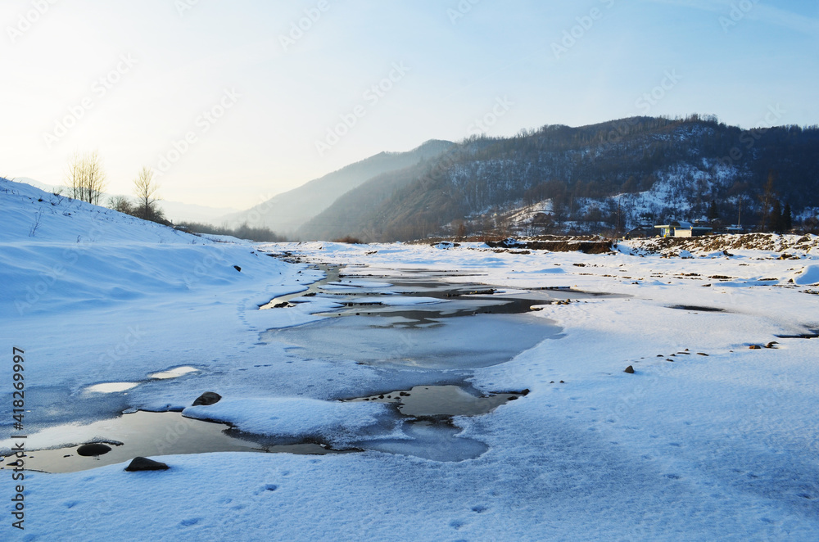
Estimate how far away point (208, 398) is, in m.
4.67
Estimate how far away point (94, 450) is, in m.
3.53
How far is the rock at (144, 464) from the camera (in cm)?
306.2
